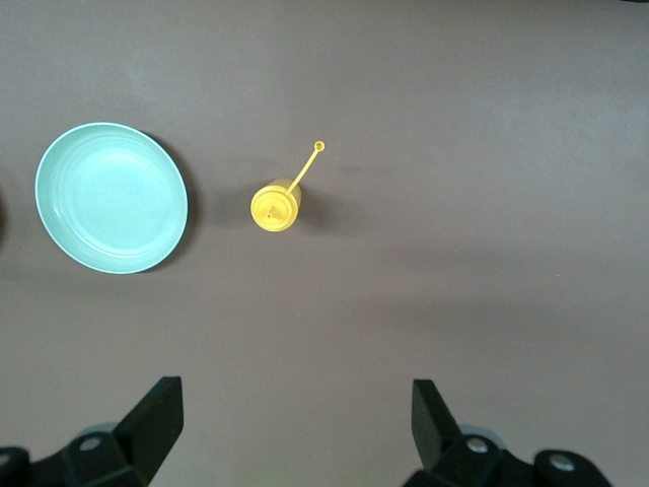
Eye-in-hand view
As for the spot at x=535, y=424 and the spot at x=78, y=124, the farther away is the spot at x=535, y=424.
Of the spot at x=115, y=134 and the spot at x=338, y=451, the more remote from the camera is the spot at x=338, y=451.
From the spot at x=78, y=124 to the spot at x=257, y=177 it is 245 millimeters.
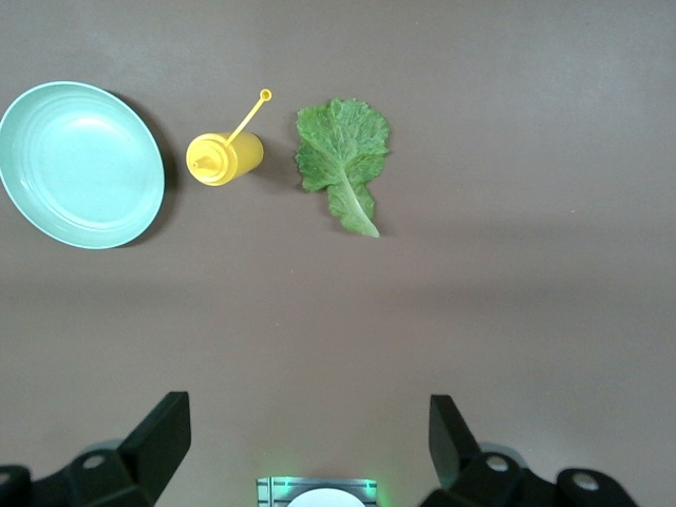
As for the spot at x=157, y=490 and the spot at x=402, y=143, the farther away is the spot at x=402, y=143.
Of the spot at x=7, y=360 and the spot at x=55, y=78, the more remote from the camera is the spot at x=7, y=360.
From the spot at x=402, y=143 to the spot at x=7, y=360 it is 644 millimeters.
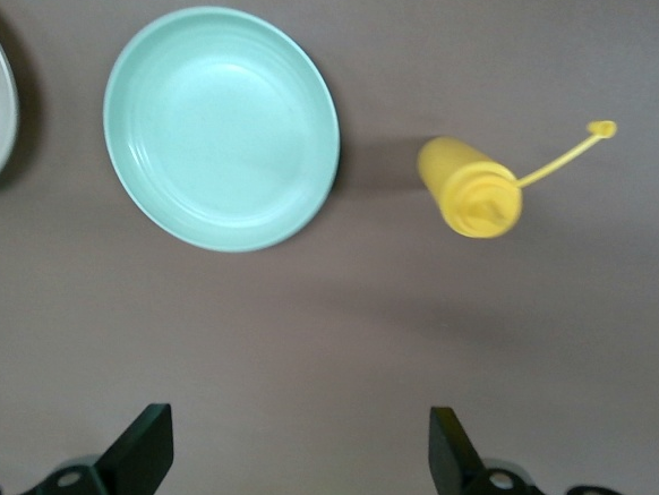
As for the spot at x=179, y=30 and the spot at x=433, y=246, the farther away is the spot at x=433, y=246.
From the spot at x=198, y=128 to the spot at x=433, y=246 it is 242 millimeters.
